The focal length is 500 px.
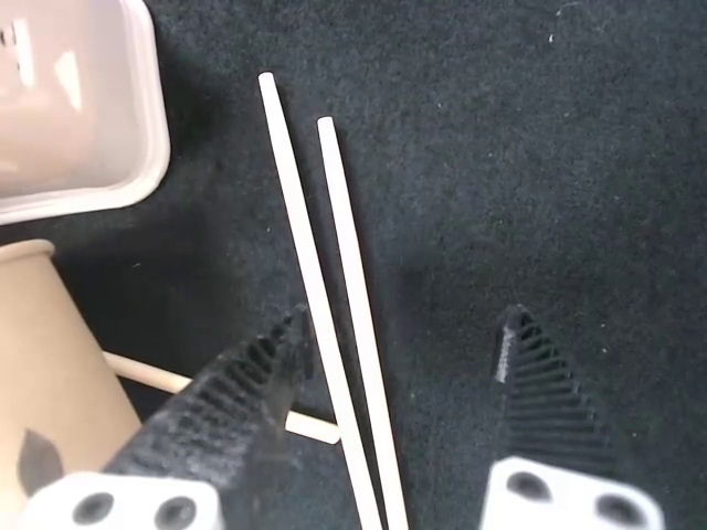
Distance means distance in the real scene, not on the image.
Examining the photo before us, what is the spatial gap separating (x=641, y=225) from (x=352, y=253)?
83 mm

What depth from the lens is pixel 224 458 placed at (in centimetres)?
8.6

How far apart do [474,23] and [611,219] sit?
6.9 cm

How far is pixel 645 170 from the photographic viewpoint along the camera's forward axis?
0.472 ft

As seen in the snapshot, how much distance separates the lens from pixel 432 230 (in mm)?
151

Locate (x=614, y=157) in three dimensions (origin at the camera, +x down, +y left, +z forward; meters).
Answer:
(-0.029, -0.077, 0.145)

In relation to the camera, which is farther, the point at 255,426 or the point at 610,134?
the point at 610,134

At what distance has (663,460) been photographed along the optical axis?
0.479 feet

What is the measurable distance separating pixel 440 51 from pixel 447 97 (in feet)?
0.045

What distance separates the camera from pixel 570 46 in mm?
145

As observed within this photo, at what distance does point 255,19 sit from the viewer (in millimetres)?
154

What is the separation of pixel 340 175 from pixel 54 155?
90 mm

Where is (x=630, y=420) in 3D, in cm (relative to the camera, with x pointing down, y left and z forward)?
(4.7, -8.2, 14.7)

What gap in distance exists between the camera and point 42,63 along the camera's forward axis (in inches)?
6.00

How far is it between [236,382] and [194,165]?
0.081 m

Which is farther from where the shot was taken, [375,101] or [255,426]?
[375,101]

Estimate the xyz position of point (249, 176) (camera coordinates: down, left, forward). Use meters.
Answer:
(-0.025, 0.031, 0.156)

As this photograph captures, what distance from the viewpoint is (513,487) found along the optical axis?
7.6 centimetres

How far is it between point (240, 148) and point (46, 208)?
0.065m

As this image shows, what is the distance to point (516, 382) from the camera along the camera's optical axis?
10.2 centimetres

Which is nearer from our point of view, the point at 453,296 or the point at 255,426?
the point at 255,426
